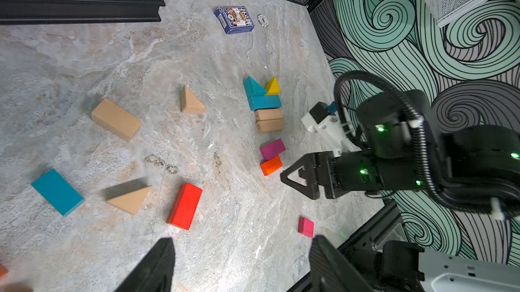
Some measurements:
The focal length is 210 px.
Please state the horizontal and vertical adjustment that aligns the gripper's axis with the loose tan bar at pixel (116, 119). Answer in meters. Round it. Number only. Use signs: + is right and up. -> [-0.18, -0.04]
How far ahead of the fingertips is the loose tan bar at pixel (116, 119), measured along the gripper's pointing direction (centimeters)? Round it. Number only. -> 21
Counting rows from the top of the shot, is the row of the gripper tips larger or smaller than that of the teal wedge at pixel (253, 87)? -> Larger.
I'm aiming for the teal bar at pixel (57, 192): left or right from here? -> left
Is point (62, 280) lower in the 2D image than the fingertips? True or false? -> True.
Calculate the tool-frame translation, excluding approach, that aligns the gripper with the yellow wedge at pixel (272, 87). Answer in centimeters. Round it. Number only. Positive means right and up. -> [8, -5]
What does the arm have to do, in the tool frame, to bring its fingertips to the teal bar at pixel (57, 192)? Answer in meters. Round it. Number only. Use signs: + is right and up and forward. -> [-0.22, -0.09, 0.12]
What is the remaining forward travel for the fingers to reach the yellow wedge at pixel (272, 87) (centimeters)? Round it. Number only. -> 42
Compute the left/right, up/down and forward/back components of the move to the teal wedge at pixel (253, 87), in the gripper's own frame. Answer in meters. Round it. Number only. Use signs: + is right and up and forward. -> [0.03, -0.05, 0.39]
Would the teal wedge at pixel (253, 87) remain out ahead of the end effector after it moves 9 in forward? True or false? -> True.
